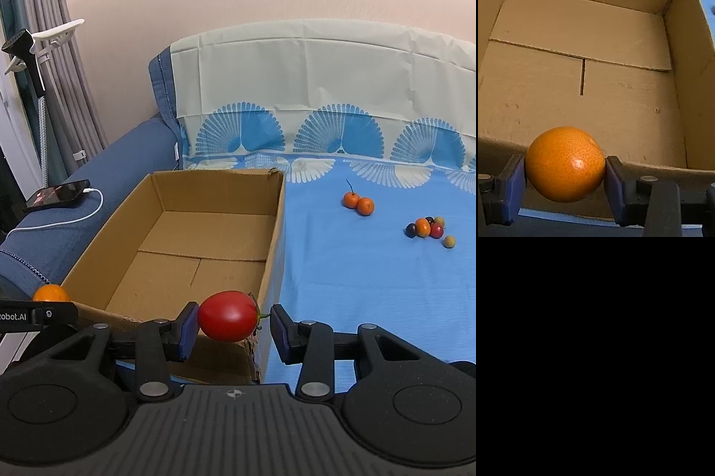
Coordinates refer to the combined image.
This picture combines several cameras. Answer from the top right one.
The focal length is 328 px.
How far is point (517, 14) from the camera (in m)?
0.481
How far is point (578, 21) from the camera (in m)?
0.494
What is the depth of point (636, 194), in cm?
10.1
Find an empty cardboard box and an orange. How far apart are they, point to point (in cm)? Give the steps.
Empty cardboard box: pixel (699, 73), depth: about 37.8 cm
Orange: pixel (565, 163), depth: about 13.2 cm
Gap across the image: about 16.8 cm
Depth gap = 37.8 - 13.2 = 24.6 cm
Straight-line distance = sqrt(gap across the image^2 + depth gap^2) = sqrt(16.8^2 + 24.6^2) = 29.8 cm
